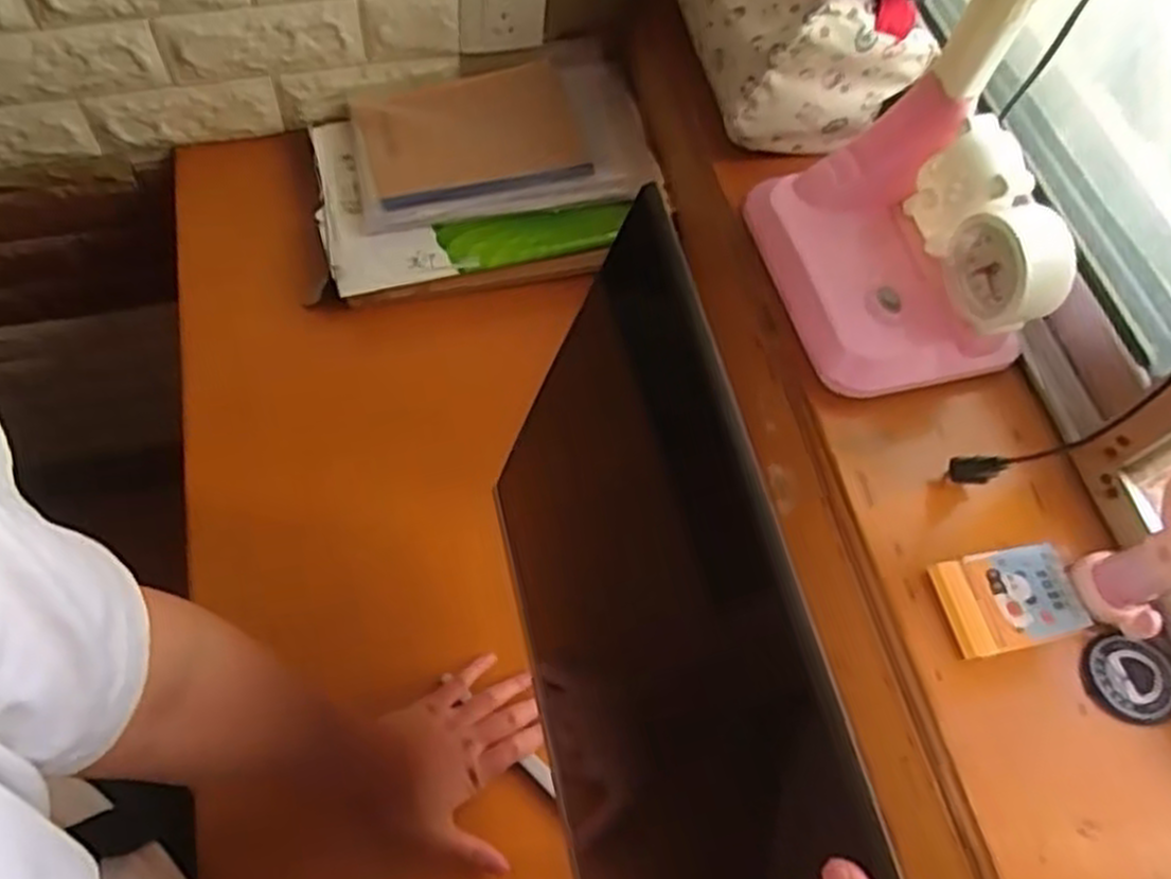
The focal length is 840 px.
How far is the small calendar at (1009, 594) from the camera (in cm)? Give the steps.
Edges: (944, 616), (1073, 584)
Actual size: about 8.9 cm
Size in pixels = sqrt((1073 - 944)^2 + (616 - 584)^2) = 133 px
Distance from the camera = focal length * actual size / size in pixels = 840 * 8.9 / 133 = 56.2 cm
